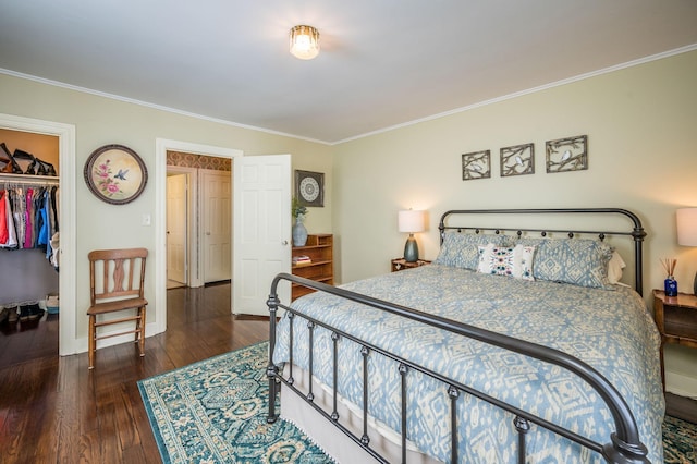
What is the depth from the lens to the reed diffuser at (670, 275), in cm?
233.4
